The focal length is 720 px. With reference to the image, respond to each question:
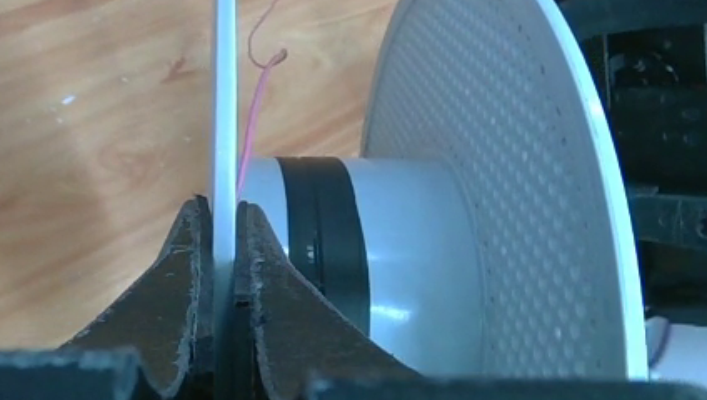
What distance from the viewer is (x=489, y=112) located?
171 millimetres

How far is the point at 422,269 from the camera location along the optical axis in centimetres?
17.8

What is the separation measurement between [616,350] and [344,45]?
0.43m

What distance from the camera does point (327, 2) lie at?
524 mm

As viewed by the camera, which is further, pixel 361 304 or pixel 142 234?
pixel 142 234

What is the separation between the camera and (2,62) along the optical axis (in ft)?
1.23

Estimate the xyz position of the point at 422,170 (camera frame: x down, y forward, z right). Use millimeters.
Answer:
(-8, 193, 17)

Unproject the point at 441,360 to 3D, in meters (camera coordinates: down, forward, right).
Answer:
(0.037, 0.177, 0.019)

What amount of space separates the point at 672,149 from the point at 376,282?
0.18m

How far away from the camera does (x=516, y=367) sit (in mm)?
162

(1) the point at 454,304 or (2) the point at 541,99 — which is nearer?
(2) the point at 541,99

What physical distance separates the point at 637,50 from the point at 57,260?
0.30 metres

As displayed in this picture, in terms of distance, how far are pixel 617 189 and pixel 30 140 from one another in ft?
1.10

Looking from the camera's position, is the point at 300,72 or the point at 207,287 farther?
the point at 300,72

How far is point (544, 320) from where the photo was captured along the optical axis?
0.15m

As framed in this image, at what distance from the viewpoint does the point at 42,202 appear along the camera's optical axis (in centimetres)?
38.2

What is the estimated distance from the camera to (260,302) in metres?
0.09
